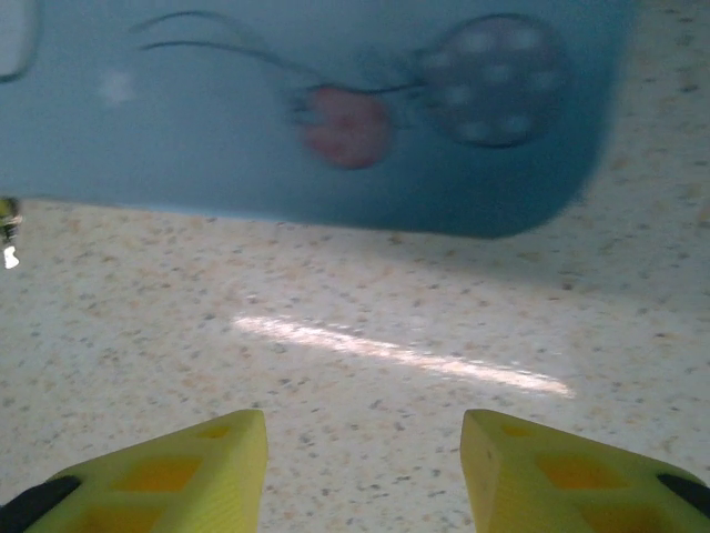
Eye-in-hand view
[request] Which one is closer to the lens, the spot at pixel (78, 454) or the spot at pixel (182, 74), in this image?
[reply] the spot at pixel (182, 74)
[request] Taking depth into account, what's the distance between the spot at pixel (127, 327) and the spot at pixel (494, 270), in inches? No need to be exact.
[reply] 6 in
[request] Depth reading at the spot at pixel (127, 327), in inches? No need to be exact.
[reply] 7 in
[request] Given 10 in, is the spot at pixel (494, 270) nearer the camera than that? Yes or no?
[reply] yes
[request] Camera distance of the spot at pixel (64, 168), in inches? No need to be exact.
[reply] 3 in
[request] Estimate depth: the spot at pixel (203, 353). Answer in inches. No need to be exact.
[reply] 7 in
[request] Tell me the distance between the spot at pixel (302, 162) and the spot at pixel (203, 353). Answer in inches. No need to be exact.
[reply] 5 in
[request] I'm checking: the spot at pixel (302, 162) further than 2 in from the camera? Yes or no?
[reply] yes
